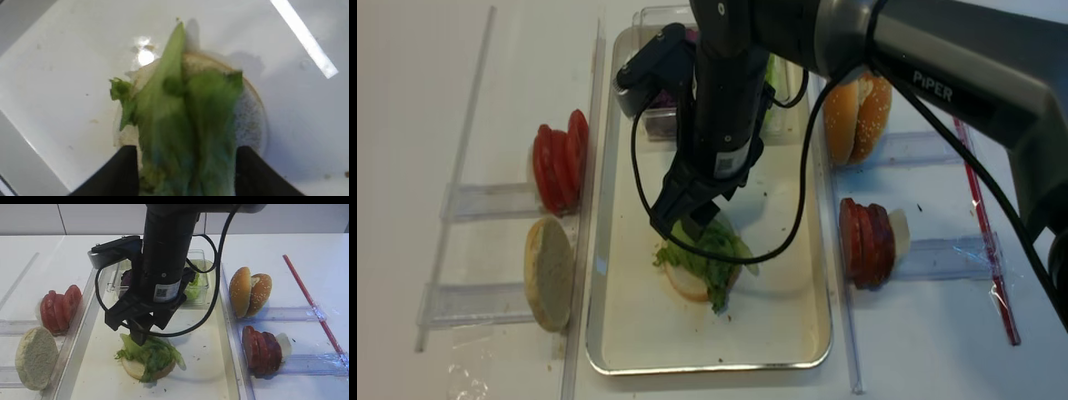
> Along the gripper's forward direction, how far do the fingertips have left to the lettuce at pixel (185, 134)?
15 mm
> Report the horizontal and vertical correction that brings the gripper in line with the lettuce at pixel (185, 134).
0 mm to the left; 7 mm up
